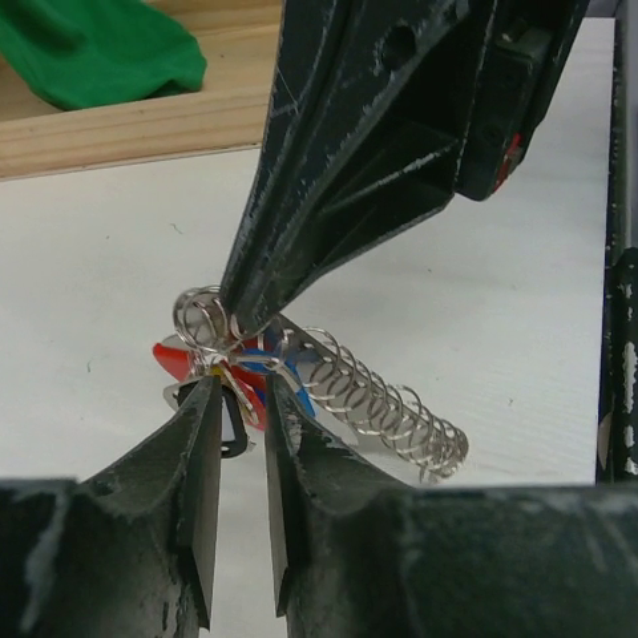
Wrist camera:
Relative to my gripper, is the silver coil @ column 340, row 384 on the left or the right? Reply in plain English. Answer: With the gripper as reference, the silver coil @ column 340, row 384 sits to the right.
